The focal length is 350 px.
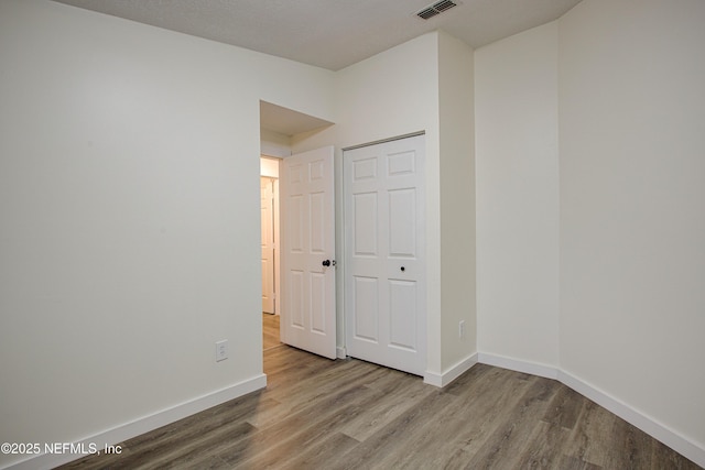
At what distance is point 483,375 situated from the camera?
2963 mm

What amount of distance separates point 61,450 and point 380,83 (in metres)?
3.36

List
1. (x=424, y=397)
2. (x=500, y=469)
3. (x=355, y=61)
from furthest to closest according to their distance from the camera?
(x=355, y=61) → (x=424, y=397) → (x=500, y=469)

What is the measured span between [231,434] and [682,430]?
8.39 feet

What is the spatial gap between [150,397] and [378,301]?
188 centimetres

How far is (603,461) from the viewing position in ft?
6.02

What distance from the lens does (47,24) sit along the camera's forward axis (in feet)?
6.40

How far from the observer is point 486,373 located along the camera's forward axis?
9.86ft

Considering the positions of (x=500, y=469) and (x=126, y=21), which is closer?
(x=500, y=469)

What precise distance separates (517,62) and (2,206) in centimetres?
367

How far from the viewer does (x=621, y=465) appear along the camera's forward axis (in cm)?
181

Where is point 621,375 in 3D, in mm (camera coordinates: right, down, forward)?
(1759, 921, 2287)

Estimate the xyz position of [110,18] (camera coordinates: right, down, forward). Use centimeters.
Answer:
(-150, -134, 217)

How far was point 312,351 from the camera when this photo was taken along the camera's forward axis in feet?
11.8

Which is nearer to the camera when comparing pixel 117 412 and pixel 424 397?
pixel 117 412

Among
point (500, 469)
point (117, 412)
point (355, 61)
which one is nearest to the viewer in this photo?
point (500, 469)

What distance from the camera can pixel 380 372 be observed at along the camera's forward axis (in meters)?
3.09

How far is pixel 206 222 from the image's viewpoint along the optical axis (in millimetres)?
2553

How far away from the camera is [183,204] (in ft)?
8.01

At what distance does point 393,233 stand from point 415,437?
5.17ft

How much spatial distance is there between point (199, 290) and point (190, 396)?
736mm

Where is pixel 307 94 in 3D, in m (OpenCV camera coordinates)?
(-0.41, -1.30, 3.23)

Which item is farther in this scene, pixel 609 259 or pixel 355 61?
pixel 355 61
